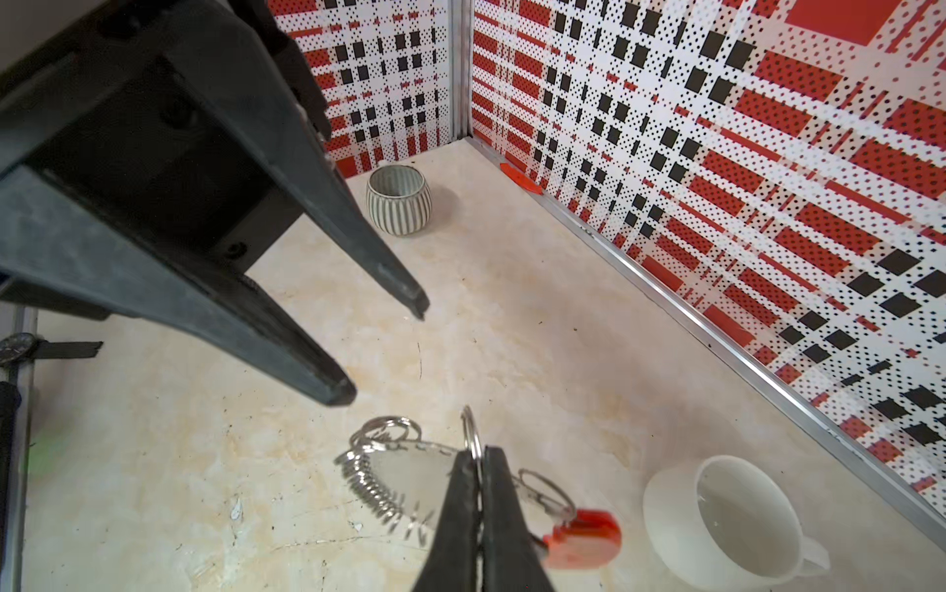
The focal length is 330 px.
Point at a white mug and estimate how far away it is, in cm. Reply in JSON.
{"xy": [721, 558], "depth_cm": 24.4}
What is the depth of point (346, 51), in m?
0.563
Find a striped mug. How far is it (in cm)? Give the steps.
Location: (409, 204)
Endpoints: (399, 164), (399, 235)
Span in the image = 235 − 164 = 71 px
Real span ≈ 11.2 cm
Depth = focal length × real span ÷ span in the image = 330 × 11.2 ÷ 71 = 52.1 cm
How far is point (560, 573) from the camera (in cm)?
30.1
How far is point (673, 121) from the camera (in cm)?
43.3
